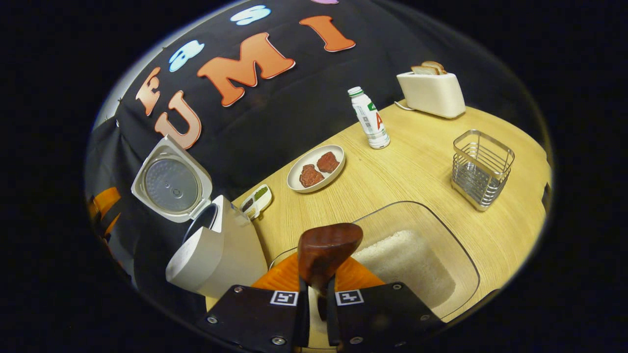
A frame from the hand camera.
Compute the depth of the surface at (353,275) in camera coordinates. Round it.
9 cm
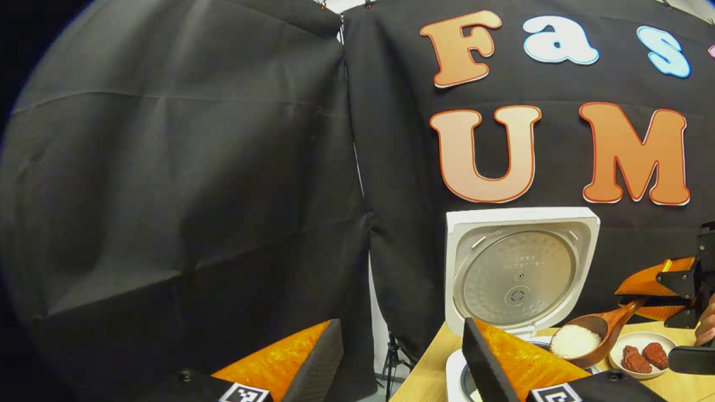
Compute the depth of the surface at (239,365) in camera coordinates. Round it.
9 cm
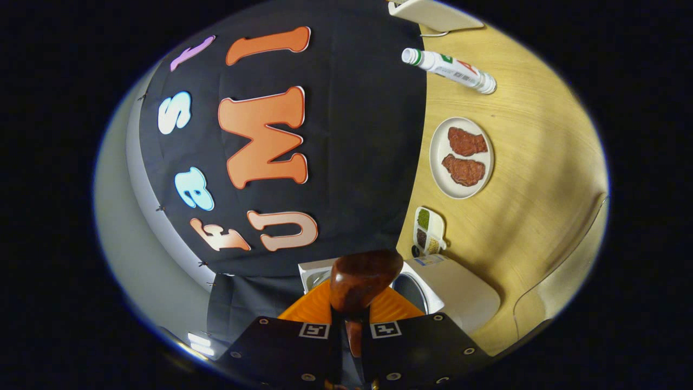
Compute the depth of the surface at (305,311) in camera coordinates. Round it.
8 cm
